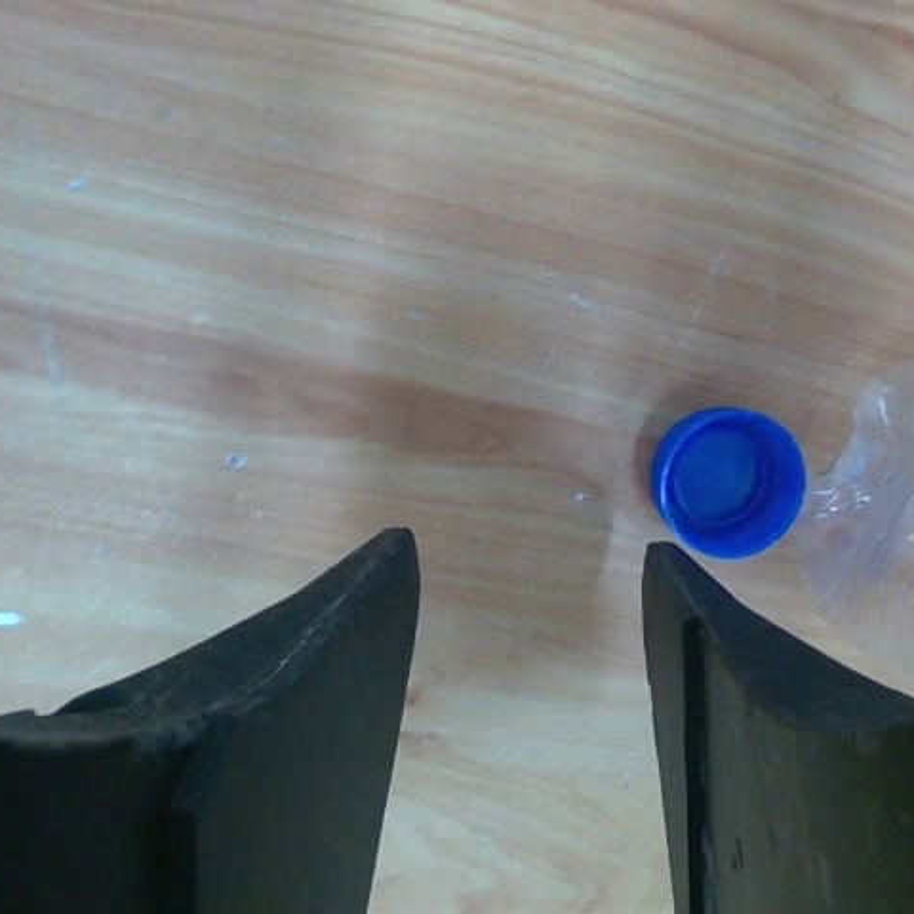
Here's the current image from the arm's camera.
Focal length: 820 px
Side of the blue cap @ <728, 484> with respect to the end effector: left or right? right
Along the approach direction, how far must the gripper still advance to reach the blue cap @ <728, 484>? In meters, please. 0.025 meters
